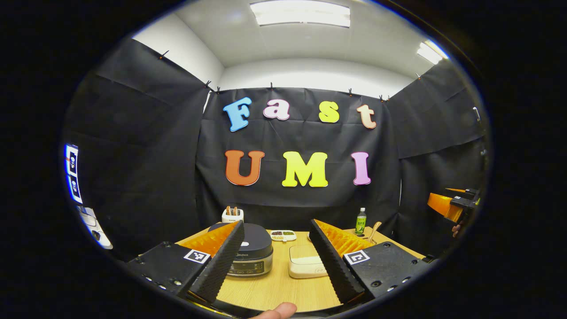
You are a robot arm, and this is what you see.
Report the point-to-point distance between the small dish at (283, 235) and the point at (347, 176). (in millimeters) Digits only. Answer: 643
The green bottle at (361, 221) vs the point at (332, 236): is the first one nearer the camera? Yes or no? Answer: No.
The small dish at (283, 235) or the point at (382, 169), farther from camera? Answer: point at (382, 169)
